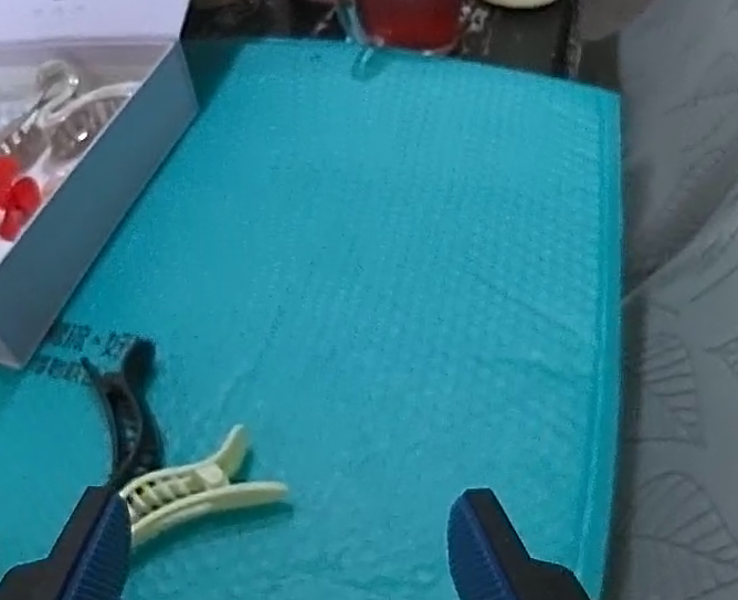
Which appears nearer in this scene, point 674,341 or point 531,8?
point 674,341

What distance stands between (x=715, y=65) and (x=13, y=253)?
25.18 inches

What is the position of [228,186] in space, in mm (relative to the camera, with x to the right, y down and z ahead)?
(-83, -68, 394)

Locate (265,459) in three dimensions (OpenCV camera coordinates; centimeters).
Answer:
(-4.4, 6.8, 28.4)

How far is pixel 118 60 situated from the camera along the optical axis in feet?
1.395

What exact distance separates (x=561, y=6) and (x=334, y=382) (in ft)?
1.348

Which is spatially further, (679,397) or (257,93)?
(257,93)

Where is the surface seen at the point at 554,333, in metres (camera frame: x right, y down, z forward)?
(0.086, 0.015, 0.308)

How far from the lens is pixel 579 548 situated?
0.246 metres

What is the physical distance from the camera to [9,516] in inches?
10.60

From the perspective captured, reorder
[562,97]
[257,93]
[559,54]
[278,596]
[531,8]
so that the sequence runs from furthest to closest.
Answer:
[531,8] → [559,54] → [257,93] → [562,97] → [278,596]

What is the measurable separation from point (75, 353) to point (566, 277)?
9.87 inches

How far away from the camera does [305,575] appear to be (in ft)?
0.823

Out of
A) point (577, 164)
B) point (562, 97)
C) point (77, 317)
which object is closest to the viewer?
point (77, 317)

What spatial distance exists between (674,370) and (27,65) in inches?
20.14

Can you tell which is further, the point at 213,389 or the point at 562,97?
the point at 562,97

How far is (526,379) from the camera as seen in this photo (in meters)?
0.295

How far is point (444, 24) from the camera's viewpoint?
1.499 ft

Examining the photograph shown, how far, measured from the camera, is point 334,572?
0.823ft

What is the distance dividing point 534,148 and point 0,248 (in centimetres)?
32.9

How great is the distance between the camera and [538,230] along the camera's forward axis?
13.63 inches

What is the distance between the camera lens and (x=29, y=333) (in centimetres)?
32.4

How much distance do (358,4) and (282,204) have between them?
149 millimetres
